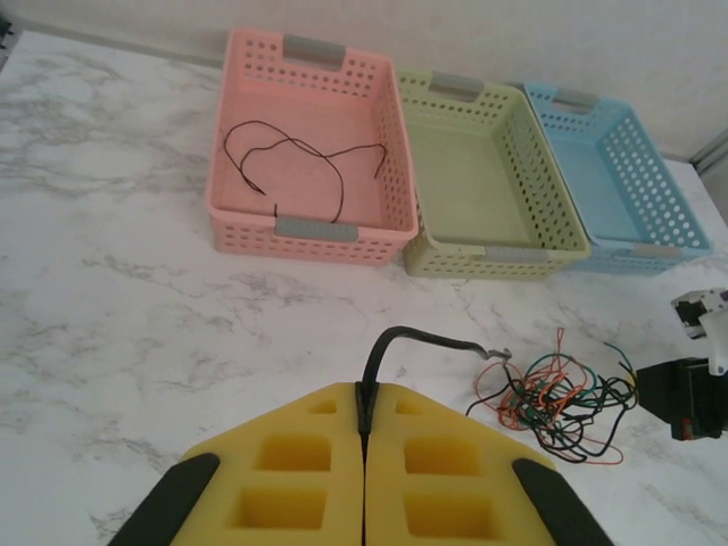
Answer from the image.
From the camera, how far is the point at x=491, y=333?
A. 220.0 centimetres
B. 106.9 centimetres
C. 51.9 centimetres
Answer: C.
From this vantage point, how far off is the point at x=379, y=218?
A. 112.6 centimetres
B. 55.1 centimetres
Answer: B.
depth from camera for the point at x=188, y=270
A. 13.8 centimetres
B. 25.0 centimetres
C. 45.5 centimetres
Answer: C.
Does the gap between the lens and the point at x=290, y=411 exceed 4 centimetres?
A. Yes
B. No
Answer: A.
